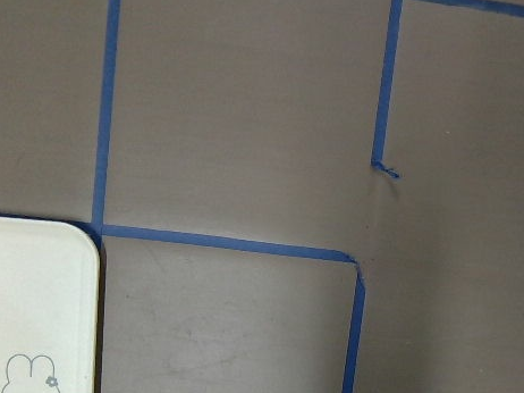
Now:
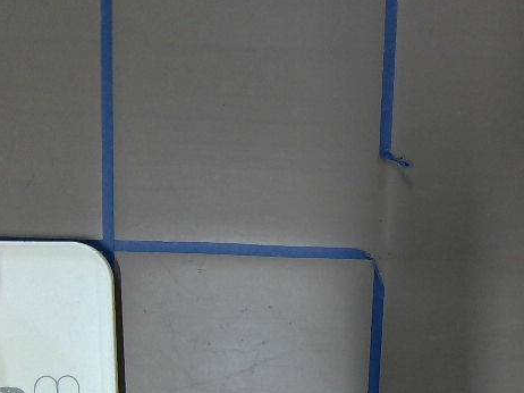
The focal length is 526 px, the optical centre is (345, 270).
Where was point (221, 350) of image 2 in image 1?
[202, 340]
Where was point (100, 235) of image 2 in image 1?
[89, 218]
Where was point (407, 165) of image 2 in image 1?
[397, 176]
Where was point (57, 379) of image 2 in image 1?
[31, 359]
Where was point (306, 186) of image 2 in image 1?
[298, 188]
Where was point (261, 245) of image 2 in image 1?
[249, 241]
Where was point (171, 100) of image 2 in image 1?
[173, 92]
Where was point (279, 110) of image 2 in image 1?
[278, 112]
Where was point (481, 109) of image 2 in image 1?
[469, 130]
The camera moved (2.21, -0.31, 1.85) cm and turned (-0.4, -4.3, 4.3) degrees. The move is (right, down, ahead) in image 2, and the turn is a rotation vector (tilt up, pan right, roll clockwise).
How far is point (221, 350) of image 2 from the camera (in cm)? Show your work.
Same point in image 1: (202, 340)
Lens distortion: small
With the camera's turn undone = (202, 340) rotated by (0.4, 4.3, -4.3) degrees = (249, 344)
Disparity in x = 249 - 221 = 28 px
Pixels from centre = 249 - 345 = -96 px
Depth = (focal length * move right - pixels from centre * move ahead) / disparity = (526 * 2.21 - (-96) * 1.85) / 28 = (1162.46 - (-177.6)) / 28 = 1340.06 / 28 = 47.9 cm
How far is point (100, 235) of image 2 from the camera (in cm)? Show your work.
Same point in image 1: (89, 218)
Lens distortion: small
With the camera's turn undone = (89, 218) rotated by (0.4, 4.3, -4.3) degrees = (133, 233)
Disparity in x = 133 - 100 = 33 px
Pixels from centre = 133 - 345 = -212 px
Depth = (focal length * move right - pixels from centre * move ahead) / disparity = (526 * 2.21 - (-212) * 1.85) / 33 = (1162.46 - (-392.2)) / 33 = 1554.66 / 33 = 47.1 cm
